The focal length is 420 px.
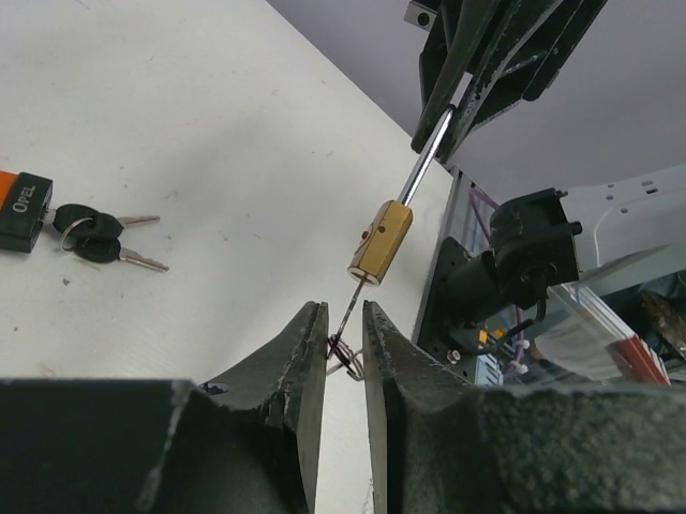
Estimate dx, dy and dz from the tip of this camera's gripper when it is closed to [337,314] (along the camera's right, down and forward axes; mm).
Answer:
(-6, 26, 203)

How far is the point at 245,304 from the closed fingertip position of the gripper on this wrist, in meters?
0.169

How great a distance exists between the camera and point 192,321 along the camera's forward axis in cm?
27.1

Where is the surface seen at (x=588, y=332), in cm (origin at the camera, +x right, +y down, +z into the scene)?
(43.4, 12.6, 73.7)

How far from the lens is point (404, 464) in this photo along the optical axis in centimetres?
5.5

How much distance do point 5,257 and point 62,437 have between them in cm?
25.3

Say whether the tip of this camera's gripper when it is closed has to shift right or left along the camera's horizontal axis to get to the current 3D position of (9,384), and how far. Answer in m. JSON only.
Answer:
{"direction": "left", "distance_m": 0.028}

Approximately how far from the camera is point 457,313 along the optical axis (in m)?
0.441

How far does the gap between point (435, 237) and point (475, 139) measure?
233mm

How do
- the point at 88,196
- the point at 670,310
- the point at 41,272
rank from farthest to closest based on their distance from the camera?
the point at 670,310
the point at 88,196
the point at 41,272

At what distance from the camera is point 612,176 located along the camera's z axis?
63.0 cm

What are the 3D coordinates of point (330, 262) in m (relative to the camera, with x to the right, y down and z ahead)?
(-0.012, 0.002, 0.381)

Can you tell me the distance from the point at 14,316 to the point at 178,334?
83mm

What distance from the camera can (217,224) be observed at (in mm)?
325

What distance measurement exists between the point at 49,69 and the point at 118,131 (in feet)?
0.212

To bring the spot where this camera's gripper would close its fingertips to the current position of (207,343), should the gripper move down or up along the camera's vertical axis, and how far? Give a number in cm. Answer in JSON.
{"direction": "down", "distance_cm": 3.5}

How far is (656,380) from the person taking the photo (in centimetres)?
67.9

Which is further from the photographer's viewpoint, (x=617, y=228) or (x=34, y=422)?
(x=617, y=228)

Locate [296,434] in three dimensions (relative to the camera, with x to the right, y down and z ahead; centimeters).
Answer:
(-0.7, 2.6, 6.3)

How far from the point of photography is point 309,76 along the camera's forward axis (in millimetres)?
546

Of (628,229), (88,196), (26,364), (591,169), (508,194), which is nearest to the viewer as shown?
(26,364)

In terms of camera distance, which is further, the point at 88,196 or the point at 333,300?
the point at 333,300

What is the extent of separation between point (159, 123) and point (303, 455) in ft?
1.120

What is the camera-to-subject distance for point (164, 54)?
0.395 meters

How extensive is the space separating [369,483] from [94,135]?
31.4 cm

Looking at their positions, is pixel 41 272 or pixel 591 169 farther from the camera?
pixel 591 169

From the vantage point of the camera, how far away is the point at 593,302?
75.6 centimetres
